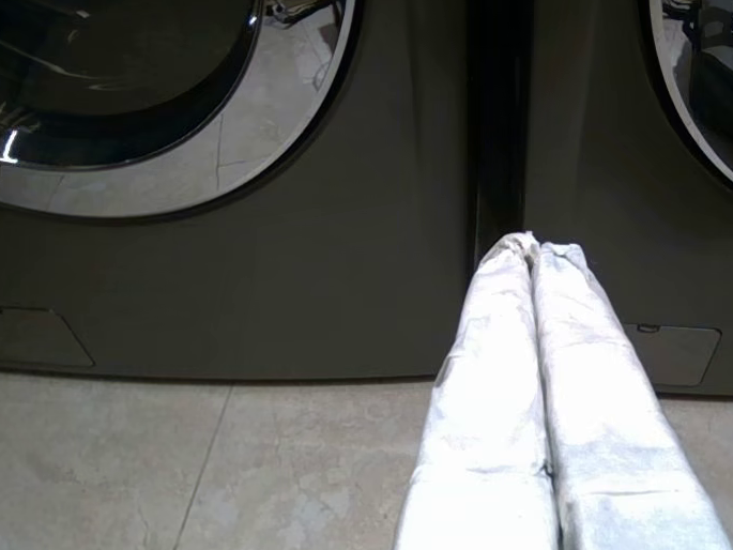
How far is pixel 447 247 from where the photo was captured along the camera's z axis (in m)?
0.721

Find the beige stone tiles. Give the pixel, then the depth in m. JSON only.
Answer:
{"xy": [103, 519], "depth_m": 0.856}

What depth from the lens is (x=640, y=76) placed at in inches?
20.57

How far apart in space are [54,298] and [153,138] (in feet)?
0.991

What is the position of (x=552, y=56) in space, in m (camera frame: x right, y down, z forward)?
(0.148, -0.175, 0.549)

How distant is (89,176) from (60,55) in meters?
0.107

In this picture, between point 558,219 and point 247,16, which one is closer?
point 247,16

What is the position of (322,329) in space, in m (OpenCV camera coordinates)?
(-0.051, 0.064, 0.838)

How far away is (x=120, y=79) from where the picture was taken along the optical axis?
2.048ft

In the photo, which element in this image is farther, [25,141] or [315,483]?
[315,483]

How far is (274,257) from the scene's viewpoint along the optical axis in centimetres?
75.0

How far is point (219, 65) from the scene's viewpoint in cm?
59.4

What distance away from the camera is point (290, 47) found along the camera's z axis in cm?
55.8

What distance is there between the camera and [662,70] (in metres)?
0.510

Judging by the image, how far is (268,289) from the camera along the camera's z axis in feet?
2.596

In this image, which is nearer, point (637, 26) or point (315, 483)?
point (637, 26)

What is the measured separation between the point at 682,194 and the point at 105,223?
55.6 centimetres

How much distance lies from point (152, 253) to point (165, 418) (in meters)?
0.278
